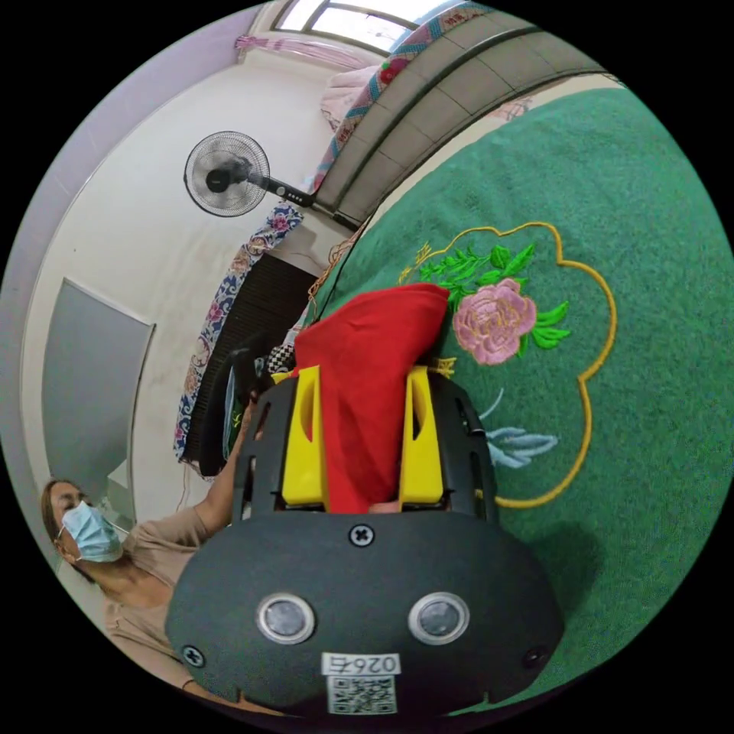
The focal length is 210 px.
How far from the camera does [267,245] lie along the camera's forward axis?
3.945 feet

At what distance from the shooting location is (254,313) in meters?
1.224

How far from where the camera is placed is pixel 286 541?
0.042m

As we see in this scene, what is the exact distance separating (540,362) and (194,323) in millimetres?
1725

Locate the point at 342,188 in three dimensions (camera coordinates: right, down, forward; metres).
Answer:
(-0.174, -1.199, 1.093)

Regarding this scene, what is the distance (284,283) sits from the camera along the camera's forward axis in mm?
1271

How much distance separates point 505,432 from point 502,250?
6.11 inches

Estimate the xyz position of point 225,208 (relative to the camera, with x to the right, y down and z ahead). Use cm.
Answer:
(-81.4, -92.7, 83.8)

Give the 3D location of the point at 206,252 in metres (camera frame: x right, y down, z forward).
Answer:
(-1.163, -0.851, 1.129)

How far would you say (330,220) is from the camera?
4.845ft

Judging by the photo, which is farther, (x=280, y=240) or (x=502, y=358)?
(x=280, y=240)

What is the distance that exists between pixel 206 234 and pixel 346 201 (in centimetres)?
105.1

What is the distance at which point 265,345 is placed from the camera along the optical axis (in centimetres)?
78.0

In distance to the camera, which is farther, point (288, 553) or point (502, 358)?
point (502, 358)

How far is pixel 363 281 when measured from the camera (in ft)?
1.564

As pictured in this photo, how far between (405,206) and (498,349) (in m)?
0.411

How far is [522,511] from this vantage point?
0.082 metres

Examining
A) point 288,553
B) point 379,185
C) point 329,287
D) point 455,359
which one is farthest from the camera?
point 379,185

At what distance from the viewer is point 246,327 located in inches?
47.88

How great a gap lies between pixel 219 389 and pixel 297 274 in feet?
3.129

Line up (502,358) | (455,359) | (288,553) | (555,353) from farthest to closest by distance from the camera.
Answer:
(455,359) → (502,358) → (555,353) → (288,553)

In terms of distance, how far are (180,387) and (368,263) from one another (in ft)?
5.138
